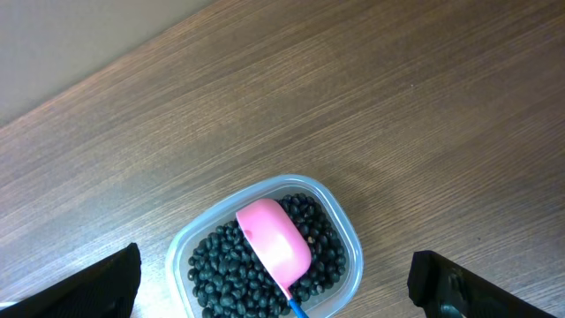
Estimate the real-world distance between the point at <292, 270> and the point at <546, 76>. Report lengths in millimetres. roughly 326 mm
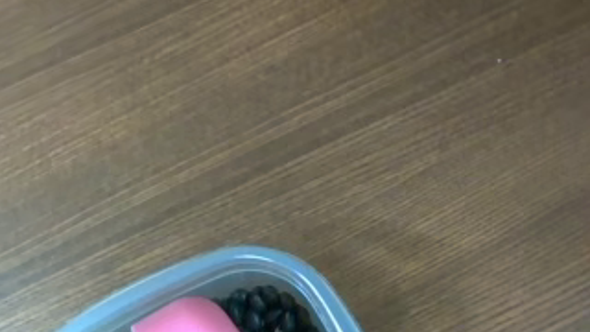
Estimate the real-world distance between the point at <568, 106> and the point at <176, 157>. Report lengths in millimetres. roughly 210 mm
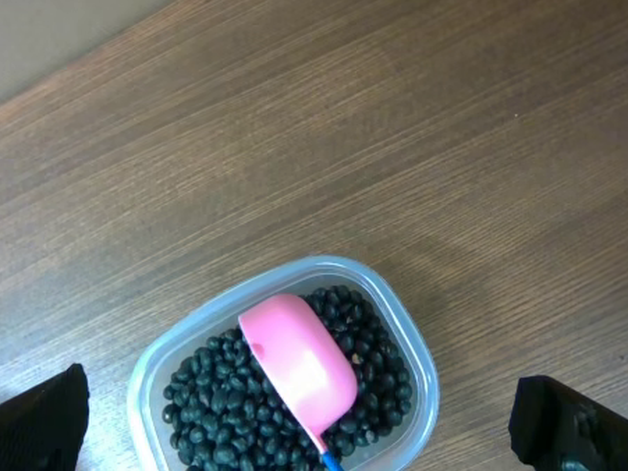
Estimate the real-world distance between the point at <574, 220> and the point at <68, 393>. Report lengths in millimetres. roughly 306 mm
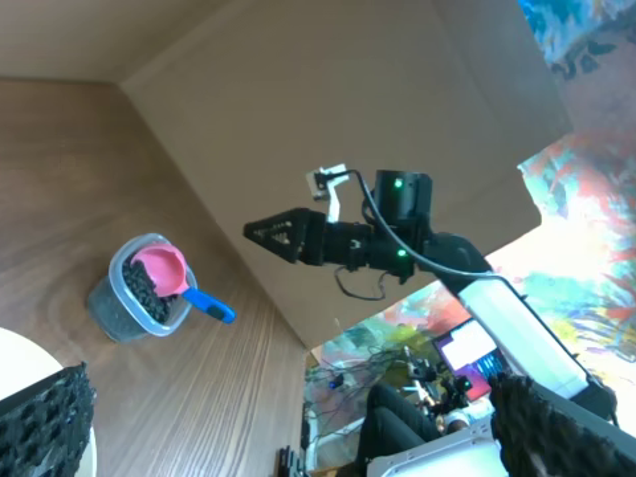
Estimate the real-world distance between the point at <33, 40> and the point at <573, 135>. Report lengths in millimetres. roughly 2843 mm
